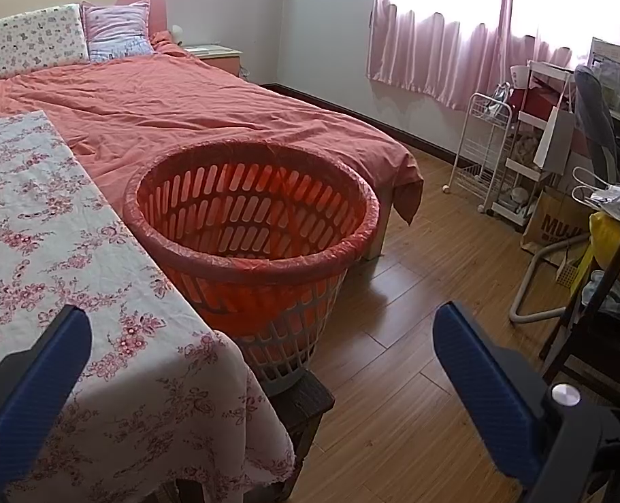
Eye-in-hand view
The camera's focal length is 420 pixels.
Query: When you look at this photo, can you tell me which of the two, the surface at [475, 214] or the surface at [45, 354], is positioned farther away from the camera that took it?
Result: the surface at [475, 214]
Query: Check whether the distance from the camera to the surface at [299, 272] exceeds 0.6 ft. (Y/N)
Result: Y
Query: In this picture, how far from the camera is the surface at [128, 26]? No need to be exact.
Result: 7 ft
Query: how far away is the surface at [398, 22] from the surface at [450, 236]
No need to be exact.
Result: 5 ft
Query: Is the surface at [450, 236] less than 10 ft from the camera? (Y/N)
Result: Y
Query: The surface at [398, 22] or the surface at [6, 316]: which one is farther away from the camera?
Result: the surface at [398, 22]
Query: Give an estimate of the distance between the surface at [475, 214] and the surface at [299, 272]. No need to be exact.
Result: 6 ft
Query: Report the point-to-point distance between the surface at [128, 26] and the surface at [45, 354]. No need to be exact.
Result: 9 ft
